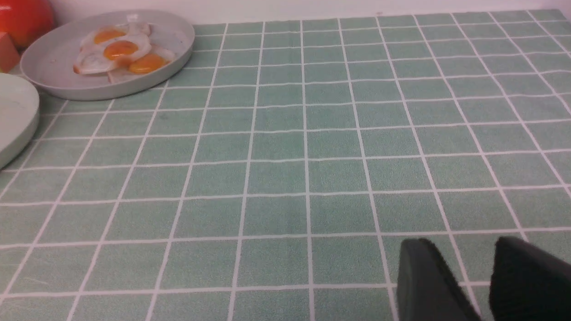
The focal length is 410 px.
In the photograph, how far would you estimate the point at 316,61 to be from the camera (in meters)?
0.474

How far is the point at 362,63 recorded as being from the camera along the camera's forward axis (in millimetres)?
464

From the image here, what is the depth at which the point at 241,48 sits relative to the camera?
50.8 cm

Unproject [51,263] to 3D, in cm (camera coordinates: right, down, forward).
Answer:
(-15.9, 7.0, 28.6)

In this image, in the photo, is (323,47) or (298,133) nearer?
(298,133)

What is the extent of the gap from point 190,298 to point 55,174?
180 millimetres

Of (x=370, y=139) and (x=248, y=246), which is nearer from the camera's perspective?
(x=248, y=246)

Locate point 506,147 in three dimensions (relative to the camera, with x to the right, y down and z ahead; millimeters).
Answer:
(185, -11, 345)

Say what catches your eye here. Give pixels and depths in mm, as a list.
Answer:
- eggs (118, 54): 466 mm

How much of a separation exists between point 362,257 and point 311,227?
4.2 cm

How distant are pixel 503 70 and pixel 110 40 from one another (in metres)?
0.441

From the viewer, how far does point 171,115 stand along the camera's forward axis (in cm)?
41.0

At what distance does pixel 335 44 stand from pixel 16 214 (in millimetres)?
368

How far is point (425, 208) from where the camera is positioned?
301 mm

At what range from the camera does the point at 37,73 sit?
0.466 meters

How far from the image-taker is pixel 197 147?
14.59 inches

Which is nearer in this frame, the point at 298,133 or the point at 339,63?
the point at 298,133

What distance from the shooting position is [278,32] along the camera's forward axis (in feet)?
1.757
